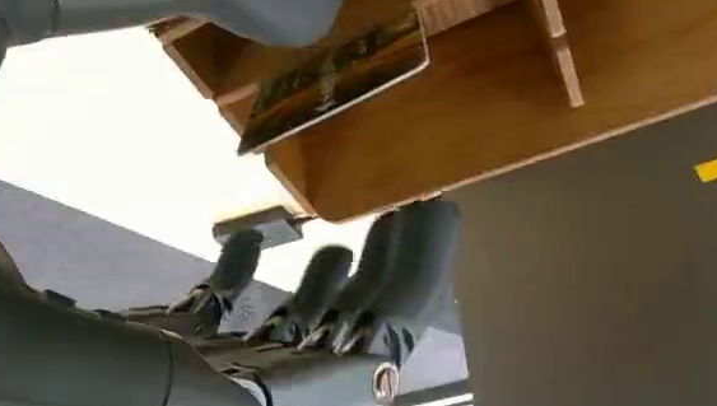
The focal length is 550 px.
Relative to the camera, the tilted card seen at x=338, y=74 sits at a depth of 152 mm.
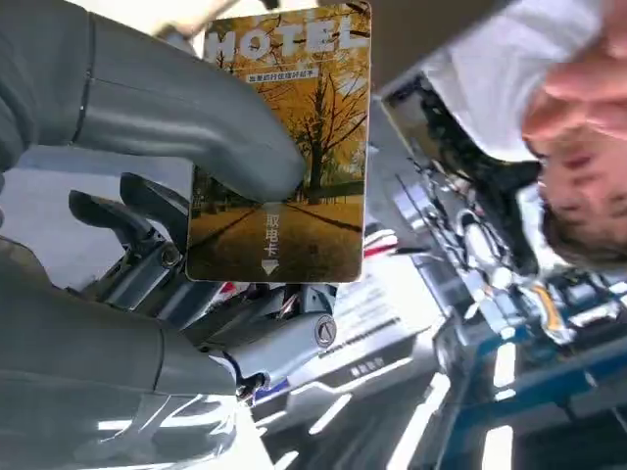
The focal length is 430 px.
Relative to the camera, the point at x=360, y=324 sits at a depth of 6169 mm.
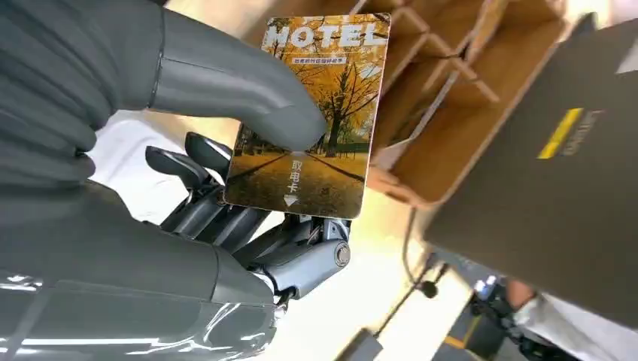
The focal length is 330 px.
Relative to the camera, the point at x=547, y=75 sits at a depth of 448 mm.
